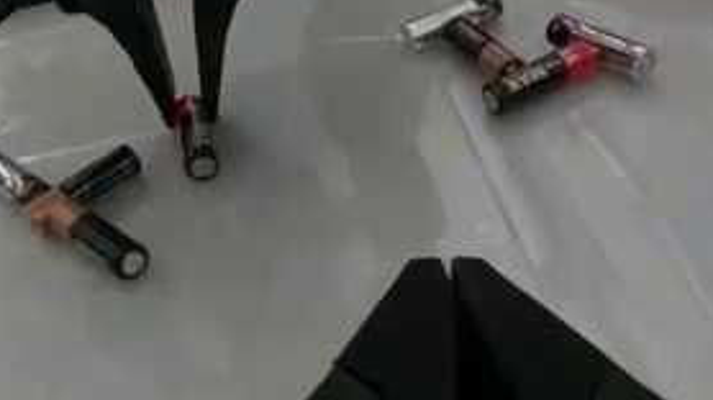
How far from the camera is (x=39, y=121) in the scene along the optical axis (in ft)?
1.31

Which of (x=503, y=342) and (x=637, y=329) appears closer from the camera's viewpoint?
(x=503, y=342)

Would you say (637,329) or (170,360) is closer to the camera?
(637,329)

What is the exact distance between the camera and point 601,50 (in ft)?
1.11

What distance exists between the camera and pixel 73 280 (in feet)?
1.00

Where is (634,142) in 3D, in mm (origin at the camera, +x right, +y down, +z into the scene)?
(104, -22, 307)

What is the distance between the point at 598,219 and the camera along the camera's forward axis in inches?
11.02

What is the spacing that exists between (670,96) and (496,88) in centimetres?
6.9

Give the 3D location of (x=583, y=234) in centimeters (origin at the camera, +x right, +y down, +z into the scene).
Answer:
(7.5, 1.1, 27.6)

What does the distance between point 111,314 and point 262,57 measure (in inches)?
6.61

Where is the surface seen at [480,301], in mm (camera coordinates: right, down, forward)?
(13, 11, 91)

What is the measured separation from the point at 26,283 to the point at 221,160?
89mm

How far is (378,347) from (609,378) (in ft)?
0.07

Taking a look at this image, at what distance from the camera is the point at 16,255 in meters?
0.32

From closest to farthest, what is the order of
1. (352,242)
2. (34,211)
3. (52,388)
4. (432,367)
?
(432,367) → (52,388) → (352,242) → (34,211)

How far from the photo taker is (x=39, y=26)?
1.596 ft

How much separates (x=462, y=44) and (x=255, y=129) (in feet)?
0.33

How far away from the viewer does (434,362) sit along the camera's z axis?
76 mm

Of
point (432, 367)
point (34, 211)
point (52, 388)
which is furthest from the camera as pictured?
point (34, 211)

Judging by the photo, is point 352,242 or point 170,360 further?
point 352,242

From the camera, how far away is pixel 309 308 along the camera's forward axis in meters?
0.27

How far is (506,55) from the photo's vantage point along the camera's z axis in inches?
13.63

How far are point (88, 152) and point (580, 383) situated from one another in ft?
1.09
